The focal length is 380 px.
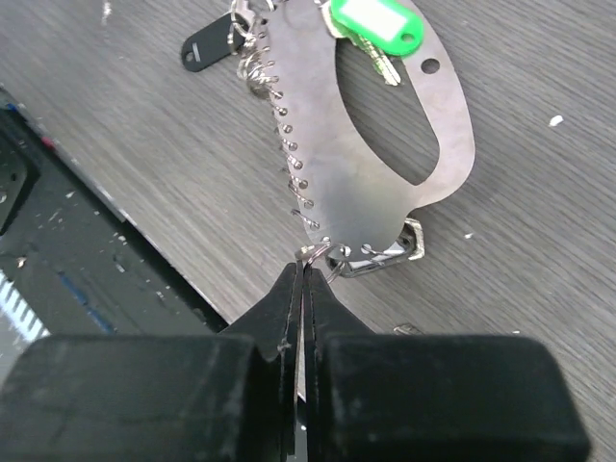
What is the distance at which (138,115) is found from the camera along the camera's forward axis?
0.244 metres

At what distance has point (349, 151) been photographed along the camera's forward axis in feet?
0.566

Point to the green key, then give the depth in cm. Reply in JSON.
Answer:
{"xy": [376, 25], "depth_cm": 17.4}

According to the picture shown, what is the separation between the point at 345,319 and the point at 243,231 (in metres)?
0.139

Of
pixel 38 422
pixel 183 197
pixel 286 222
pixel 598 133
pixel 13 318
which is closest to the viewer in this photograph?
pixel 38 422

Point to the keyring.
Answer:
(312, 144)

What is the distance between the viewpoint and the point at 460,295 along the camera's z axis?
0.593 ft

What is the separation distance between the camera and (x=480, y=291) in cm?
17.7

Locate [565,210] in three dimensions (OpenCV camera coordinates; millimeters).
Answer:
(112, -9, 164)

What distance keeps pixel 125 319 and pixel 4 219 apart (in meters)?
0.129

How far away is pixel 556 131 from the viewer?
0.536 feet

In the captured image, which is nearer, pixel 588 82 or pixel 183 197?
pixel 588 82

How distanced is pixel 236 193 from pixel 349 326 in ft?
0.495

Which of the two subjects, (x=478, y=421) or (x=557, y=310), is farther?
(x=557, y=310)

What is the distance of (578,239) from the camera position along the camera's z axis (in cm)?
16.2

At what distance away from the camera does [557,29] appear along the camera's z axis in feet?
0.530

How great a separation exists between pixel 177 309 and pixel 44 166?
0.152 metres

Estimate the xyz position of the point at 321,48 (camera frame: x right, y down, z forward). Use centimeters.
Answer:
(0.6, -9.0, 18.5)

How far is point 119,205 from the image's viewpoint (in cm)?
25.3
